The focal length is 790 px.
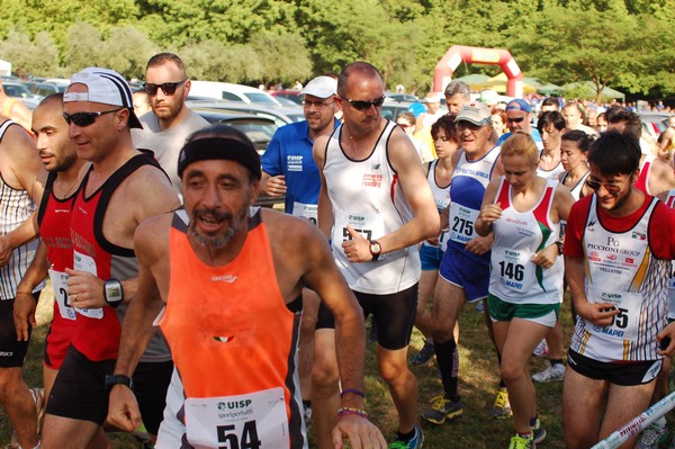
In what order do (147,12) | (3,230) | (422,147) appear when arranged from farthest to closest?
(147,12) → (422,147) → (3,230)

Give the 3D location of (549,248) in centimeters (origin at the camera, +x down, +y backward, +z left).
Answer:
(15, -507, -136)

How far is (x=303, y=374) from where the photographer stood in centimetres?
548

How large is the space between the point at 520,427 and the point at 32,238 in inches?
126

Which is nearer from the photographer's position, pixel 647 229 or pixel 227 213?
pixel 227 213

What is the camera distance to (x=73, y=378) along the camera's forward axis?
3533 millimetres

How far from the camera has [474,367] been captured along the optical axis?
6719mm

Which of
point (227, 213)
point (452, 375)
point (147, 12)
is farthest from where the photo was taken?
point (147, 12)

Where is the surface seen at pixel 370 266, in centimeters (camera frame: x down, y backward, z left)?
(25, -476, -20)

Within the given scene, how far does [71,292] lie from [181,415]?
0.90 meters

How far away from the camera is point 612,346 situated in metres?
3.96

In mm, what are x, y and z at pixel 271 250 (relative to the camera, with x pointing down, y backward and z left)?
(87, -2662, 222)

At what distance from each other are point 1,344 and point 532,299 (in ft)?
10.5

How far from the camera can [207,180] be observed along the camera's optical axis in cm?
257

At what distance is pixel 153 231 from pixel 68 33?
4724cm

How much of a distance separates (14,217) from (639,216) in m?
3.54

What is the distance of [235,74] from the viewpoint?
43594 millimetres

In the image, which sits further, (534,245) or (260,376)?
(534,245)

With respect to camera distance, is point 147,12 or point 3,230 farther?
point 147,12

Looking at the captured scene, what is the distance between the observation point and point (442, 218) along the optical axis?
255 inches

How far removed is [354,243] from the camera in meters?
4.33

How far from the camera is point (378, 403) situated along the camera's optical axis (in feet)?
19.4

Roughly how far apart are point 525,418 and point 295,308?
2.78m
